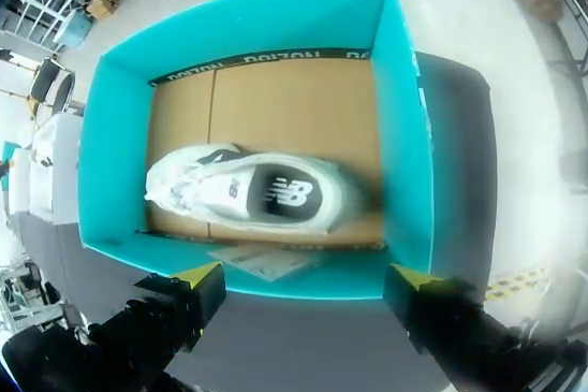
Operator: I'd like to know the width of the white sneaker.
Robot: For the white sneaker, the width is 0.079 m.
Operator: Camera distance of the white sneaker?
Robot: Seen from the camera, the white sneaker lies at a depth of 0.254 m.
Operator: Give an estimate of the distance between the teal box near (352, 15) and the white sneaker near (268, 192).
Robot: A string stretched from the teal box near (352, 15) to the white sneaker near (268, 192) would measure 0.230 m.
